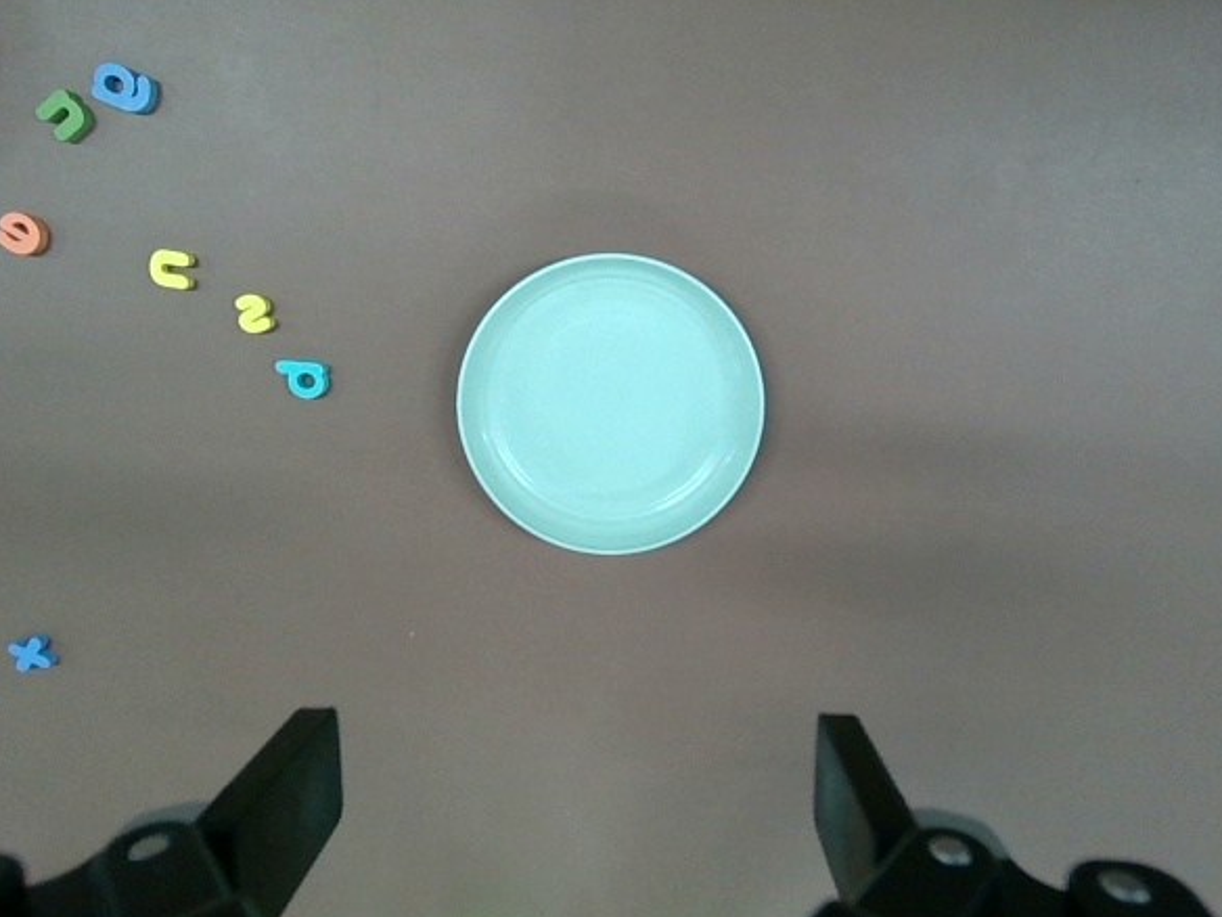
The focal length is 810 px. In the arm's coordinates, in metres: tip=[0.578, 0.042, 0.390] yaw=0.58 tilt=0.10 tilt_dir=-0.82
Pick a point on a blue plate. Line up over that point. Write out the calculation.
Blue plate: at (614, 382)
Where the gripper would land: (607, 404)
Error right in the picture ≈ 0.004 m
Error up in the picture ≈ 0.015 m
Picture right, in the arm's axes = (cos(yaw), sin(yaw)) = (cos(0.58), sin(0.58)) = (0.836, 0.548)
Picture up, in the arm's axes = (-sin(yaw), cos(yaw)) = (-0.548, 0.836)
Move = error right × picture right + error up × picture up = 0.004 × (0.836, 0.548) + 0.015 × (-0.548, 0.836) = (-0.005, 0.015) m
Target = tip + move = (0.578, 0.042) + (-0.005, 0.015) = (0.573, 0.057) m
Distance to move = √((-0.005)² + 0.015²) = 0.016 m
Already lined up (within 0.02 m)? 0.016 < 0.02, so yes
